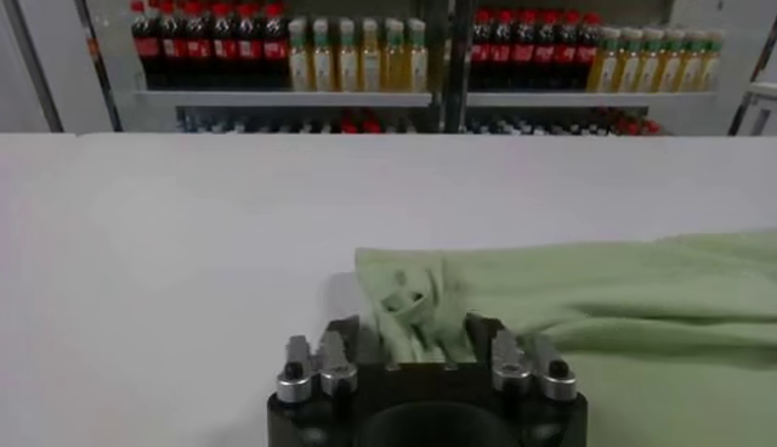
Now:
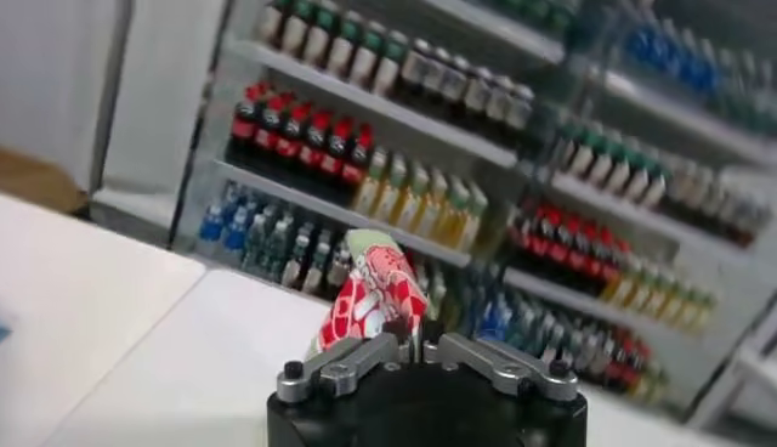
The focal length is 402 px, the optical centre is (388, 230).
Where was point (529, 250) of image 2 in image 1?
[490, 61]
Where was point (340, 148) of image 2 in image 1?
[250, 28]
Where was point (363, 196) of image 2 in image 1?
[296, 70]
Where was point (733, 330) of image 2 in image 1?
[746, 65]
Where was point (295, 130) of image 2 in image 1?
[199, 27]
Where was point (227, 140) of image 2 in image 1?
[141, 67]
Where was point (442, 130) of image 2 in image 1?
out of view
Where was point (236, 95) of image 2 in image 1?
[124, 13]
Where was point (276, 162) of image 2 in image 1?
[195, 69]
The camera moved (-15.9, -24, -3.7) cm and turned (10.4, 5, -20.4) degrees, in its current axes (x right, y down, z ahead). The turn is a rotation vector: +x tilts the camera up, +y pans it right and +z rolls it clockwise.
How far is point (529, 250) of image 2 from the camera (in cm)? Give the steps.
Same point in image 1: (490, 61)
Lens distortion: small
With the camera's turn undone = (490, 61) rotated by (-10.4, -5, 20.4) degrees = (486, 179)
Parallax in y = 179 - 250 = -71 px
Pixels from centre = 179 - 230 = -51 px
Depth = (focal length * move down - pixels from centre * move ahead) / parallax = (402 * (-24) - (-51) * (-3.7)) / (-71) = (-9648 - 188.7) / (-71) = -9836.7 / (-71) = 138.5 cm
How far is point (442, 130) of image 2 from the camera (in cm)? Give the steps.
Same point in image 1: out of view, so can't triangulate
Estimated depth: about 122.8 cm
